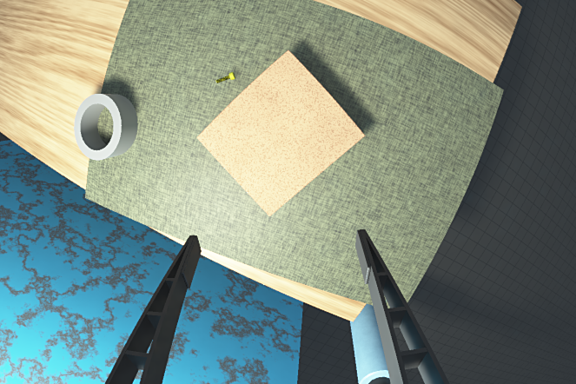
(1) The box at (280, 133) and point (241, 18), which one is more close to the robot fingers?
Solution: The box
(2) How far from the camera would you say the bolt is?
Solution: Approximately 15.6 inches
(3) Lateral offset direction of the bolt relative to the TCP: left or right?
Solution: Left
(4) Is point (158, 112) right of the gripper or left of it?
Solution: Left
